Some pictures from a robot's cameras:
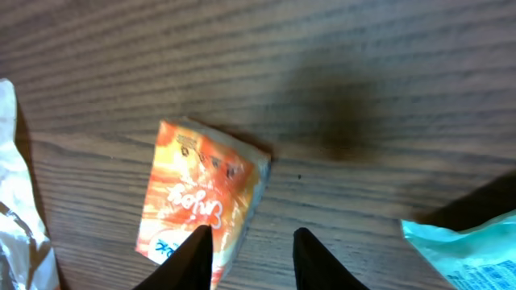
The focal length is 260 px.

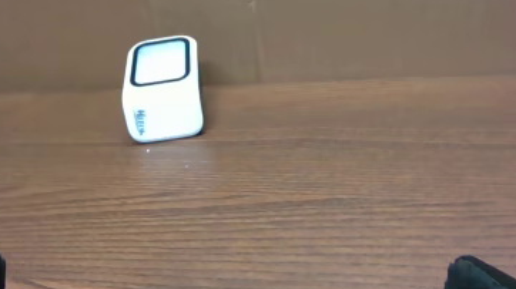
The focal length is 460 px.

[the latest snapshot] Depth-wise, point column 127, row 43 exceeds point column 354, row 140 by 18.4 cm.
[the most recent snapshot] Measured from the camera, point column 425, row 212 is 38.1 cm away.
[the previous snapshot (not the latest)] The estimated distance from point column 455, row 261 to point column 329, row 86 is 8.5 cm.
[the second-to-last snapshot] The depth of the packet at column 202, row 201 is 12.1 cm.
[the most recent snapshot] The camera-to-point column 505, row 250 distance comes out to 33.9 cm.
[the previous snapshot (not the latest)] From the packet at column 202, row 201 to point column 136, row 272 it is 9.9 cm.
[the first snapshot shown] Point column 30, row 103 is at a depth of 17.2 cm.
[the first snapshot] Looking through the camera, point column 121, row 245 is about 17.4 cm away.
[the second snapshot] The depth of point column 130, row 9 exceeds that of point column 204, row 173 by 17.2 cm.
